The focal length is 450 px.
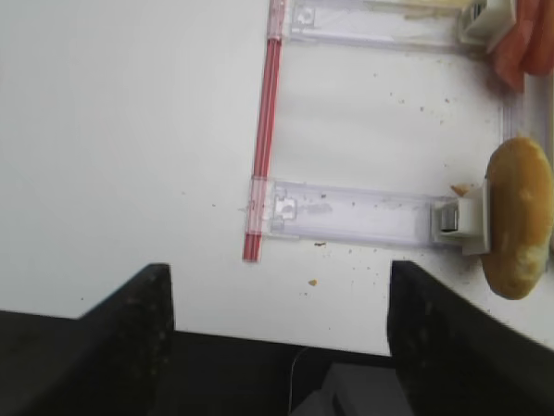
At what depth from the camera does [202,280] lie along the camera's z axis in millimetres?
298

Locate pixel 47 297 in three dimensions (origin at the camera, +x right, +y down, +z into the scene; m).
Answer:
(-0.147, 0.057, 0.297)

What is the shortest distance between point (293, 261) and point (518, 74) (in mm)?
184

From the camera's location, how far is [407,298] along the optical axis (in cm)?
10.5

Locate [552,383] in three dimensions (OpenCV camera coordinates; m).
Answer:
(0.038, 0.024, 0.064)

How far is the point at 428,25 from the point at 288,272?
20.0 centimetres

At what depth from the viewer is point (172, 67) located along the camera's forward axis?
317mm

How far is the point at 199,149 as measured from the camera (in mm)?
310

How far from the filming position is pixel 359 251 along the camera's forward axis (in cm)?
30.1

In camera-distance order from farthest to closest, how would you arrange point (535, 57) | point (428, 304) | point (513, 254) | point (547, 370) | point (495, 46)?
point (495, 46) → point (535, 57) → point (513, 254) → point (428, 304) → point (547, 370)

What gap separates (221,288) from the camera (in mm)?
297

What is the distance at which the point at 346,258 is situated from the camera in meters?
0.300

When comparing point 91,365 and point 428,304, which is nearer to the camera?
point 91,365

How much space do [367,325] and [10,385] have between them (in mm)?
253

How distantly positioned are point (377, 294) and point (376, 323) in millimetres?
18

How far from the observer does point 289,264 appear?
299 mm

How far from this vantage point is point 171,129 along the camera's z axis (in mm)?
311

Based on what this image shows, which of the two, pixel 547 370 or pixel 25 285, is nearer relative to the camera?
pixel 547 370

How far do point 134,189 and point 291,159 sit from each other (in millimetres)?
107

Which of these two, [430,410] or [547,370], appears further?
[430,410]

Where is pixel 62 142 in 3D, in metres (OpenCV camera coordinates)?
(-0.146, -0.045, 0.310)

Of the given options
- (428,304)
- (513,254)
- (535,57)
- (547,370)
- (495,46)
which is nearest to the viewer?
(547,370)

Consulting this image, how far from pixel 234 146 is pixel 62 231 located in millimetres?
126
